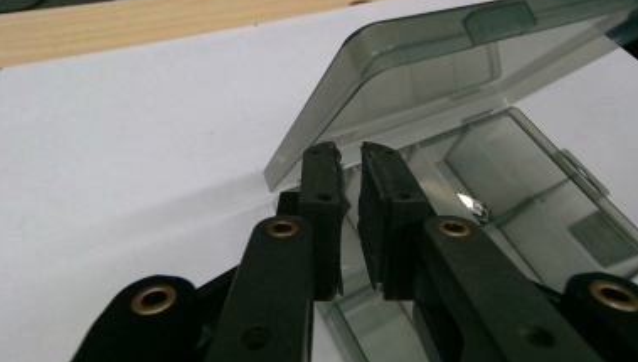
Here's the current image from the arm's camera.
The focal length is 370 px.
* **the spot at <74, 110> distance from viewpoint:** 25.9 centimetres.
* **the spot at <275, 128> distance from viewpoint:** 27.8 centimetres.
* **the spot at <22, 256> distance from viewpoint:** 20.2 centimetres.
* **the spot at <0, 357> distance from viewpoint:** 17.7 centimetres.
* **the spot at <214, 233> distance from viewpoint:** 22.6 centimetres.
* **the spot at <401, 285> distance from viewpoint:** 8.2 centimetres.
